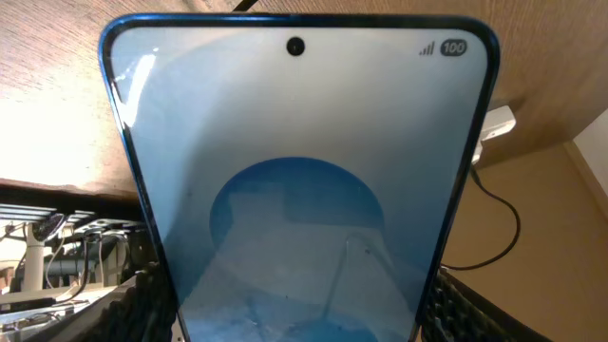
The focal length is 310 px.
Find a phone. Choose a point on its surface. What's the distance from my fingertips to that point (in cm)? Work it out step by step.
Where the fingertips would meet: at (301, 280), depth ≈ 9.5 cm
Phone: at (300, 118), depth ≈ 6.4 cm
Ahead = object depth - fingertip depth = 6.4 - 9.5 = -3.1 cm
Right of the fingertips ≈ 0.0 cm
Down from the fingertips ≈ -4.5 cm
Total distance = √(ahead² + right² + down²) = √((-3.1)² + 0.0² + (-4.5)²) = 5.5 cm
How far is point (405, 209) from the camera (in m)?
0.074
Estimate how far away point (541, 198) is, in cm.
72.7
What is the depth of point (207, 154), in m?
0.070
